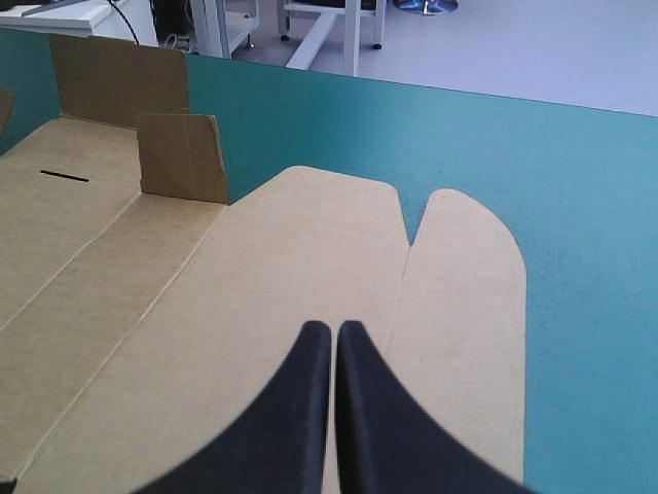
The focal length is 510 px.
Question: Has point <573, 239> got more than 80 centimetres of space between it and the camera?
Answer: No.

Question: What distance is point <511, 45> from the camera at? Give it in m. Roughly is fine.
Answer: 2.61

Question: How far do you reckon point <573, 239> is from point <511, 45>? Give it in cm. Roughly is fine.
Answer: 242

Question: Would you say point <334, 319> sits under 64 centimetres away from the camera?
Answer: Yes.

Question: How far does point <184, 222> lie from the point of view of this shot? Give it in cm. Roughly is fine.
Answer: 48

